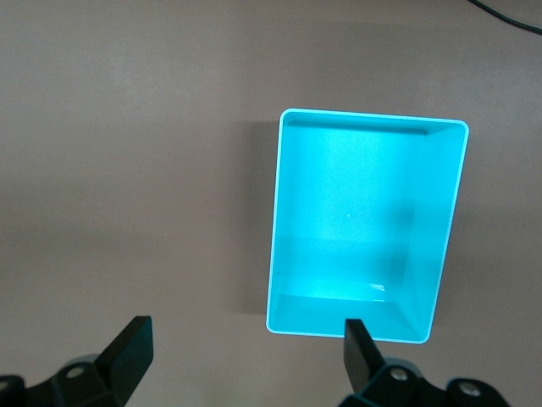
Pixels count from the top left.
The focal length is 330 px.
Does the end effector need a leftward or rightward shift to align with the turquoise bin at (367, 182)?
right
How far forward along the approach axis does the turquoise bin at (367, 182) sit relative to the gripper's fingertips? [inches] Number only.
14.6
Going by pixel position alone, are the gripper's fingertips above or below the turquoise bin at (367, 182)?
below
